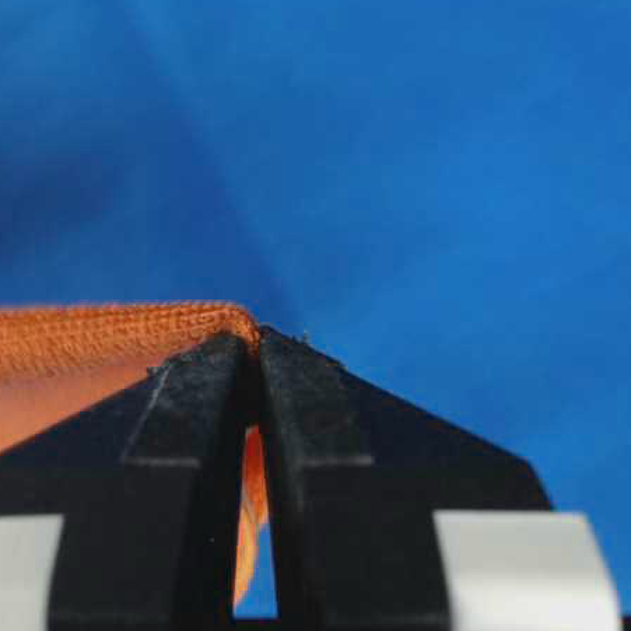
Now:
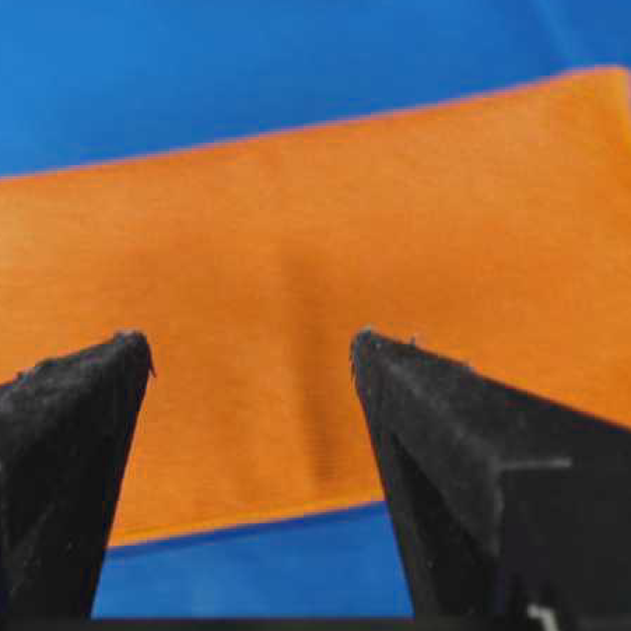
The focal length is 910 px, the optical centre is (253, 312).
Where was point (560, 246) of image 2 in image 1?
hidden
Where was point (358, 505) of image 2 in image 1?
out of view
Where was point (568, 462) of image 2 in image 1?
on the gripper
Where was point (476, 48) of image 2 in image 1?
[82, 133]
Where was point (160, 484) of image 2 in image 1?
out of view
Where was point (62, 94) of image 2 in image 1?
out of view
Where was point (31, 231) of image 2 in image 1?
out of view
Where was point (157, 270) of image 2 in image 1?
out of view
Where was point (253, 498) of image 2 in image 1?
out of view
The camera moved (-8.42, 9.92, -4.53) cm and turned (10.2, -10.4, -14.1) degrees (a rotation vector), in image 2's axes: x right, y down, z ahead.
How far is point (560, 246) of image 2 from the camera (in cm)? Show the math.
In image 1: hidden, so can't triangulate
Depth by eye ≈ 33.5 cm
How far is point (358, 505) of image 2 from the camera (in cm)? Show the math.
In image 1: out of view, so can't triangulate
Depth by eye ≈ 30.4 cm
